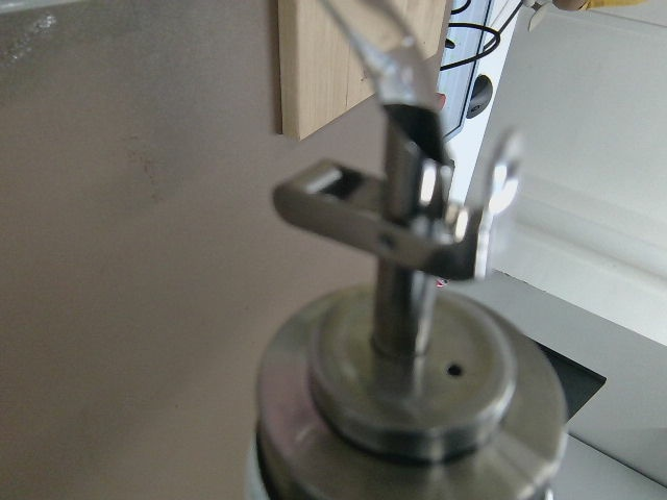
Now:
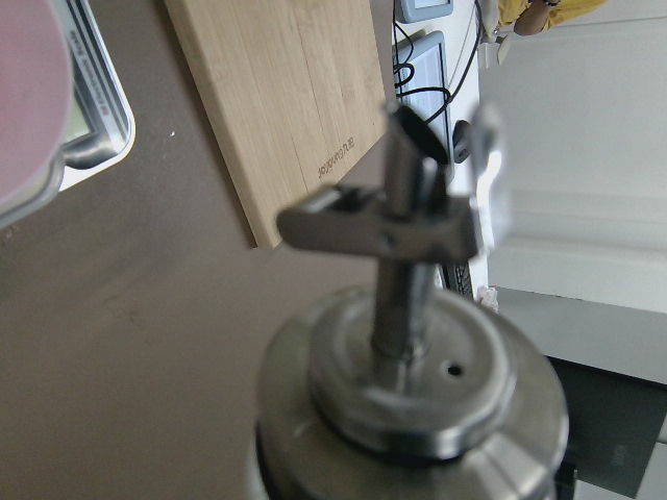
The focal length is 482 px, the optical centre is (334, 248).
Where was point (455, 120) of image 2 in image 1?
[479, 73]
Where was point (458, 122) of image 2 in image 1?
[480, 76]
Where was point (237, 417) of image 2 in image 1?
[216, 302]
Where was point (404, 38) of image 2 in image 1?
out of view
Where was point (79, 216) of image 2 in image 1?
[121, 31]
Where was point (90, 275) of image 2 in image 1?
[116, 105]
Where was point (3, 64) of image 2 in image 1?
out of view
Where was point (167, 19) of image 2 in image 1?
out of view
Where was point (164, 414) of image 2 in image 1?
[151, 278]
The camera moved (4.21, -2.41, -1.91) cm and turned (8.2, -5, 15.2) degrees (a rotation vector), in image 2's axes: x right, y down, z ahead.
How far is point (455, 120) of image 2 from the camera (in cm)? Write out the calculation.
Match in image 1: (479, 73)
Lens distortion: small
Corrected for the turn = (479, 73) rotated by (-8.2, 5, -15.2) degrees = (476, 107)
Shift in x = 476 − 455 = 21 px
Pixels from centre = 476 − 334 = 142 px
Depth = (focal length × move right − pixels from centre × move ahead) / shift = (482 × 4.21 − 142 × (-1.91)) / 21 = (2029.22 − (-271.22)) / 21 = 2300.44 / 21 = 109.5 cm
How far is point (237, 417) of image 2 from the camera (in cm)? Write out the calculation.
Match in image 1: (216, 302)
Lens distortion: small
Corrected for the turn = (216, 302) rotated by (-8.2, 5, -15.2) degrees = (284, 396)
Shift in x = 284 − 237 = 47 px
Pixels from centre = 284 − 334 = -50 px
Depth = (focal length × move right − pixels from centre × move ahead) / shift = (482 × 4.21 − (-50) × (-1.91)) / 47 = (2029.22 − 95.5) / 47 = 1933.72 / 47 = 41.1 cm
